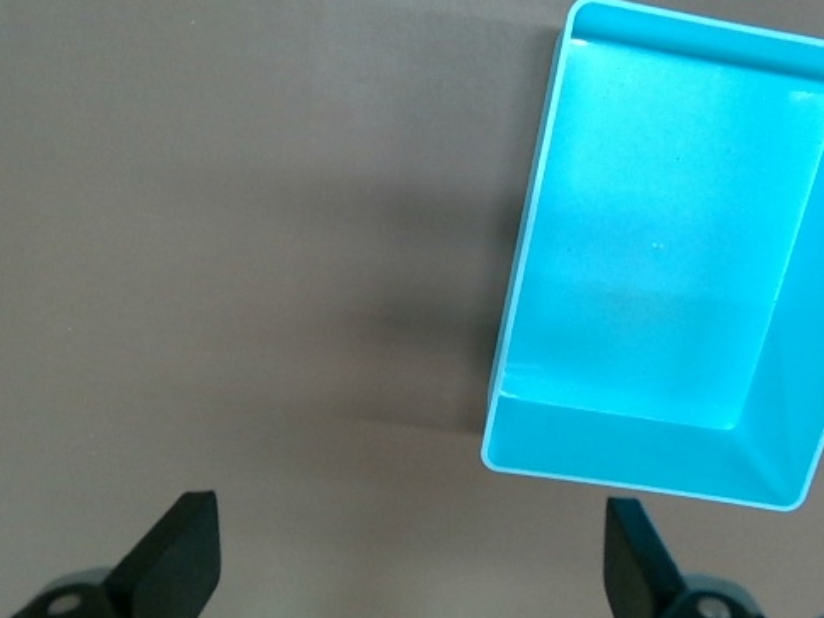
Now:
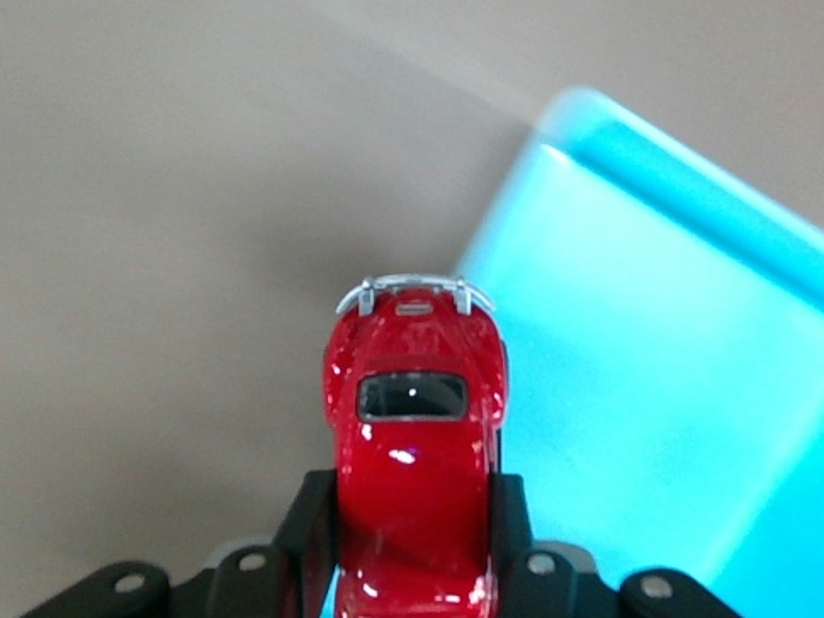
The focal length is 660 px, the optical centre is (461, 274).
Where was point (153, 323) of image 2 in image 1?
[357, 247]
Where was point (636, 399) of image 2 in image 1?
[690, 192]
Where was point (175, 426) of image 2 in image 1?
[392, 310]
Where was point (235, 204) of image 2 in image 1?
[382, 152]
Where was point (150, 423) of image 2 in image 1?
[375, 313]
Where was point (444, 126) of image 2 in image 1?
[499, 51]
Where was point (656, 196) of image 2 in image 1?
[658, 45]
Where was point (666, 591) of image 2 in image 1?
on the gripper
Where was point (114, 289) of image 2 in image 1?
[326, 233]
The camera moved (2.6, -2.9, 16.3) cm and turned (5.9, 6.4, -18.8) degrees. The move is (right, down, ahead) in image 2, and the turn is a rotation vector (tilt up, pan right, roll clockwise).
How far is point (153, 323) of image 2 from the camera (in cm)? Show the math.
Same point in image 1: (357, 247)
Lens distortion: small
Without the rotation = (357, 247) rotated by (-5.9, -6.4, 18.8) degrees = (285, 269)
Parallax in x = 285 - 153 = 132 px
Pixels from centre = 285 - 461 = -176 px
Depth = (focal length * move right - pixels from centre * move ahead) / parallax = (660 * 2.6 - (-176) * 16.3) / 132 = (1716 - (-2868.8)) / 132 = 4584.8 / 132 = 34.7 cm
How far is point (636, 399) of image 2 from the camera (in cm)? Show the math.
Same point in image 1: (690, 192)
Lens distortion: small
Without the rotation = (690, 192) rotated by (-5.9, -6.4, 18.8) degrees = (614, 324)
Parallax in y = 324 - 399 = -75 px
Pixels from centre = 324 - 274 = 50 px
Depth = (focal length * move down - pixels from centre * move ahead) / parallax = (660 * (-2.9) - 50 * 16.3) / (-75) = (-1914 - 815) / (-75) = -2729 / (-75) = 36.4 cm
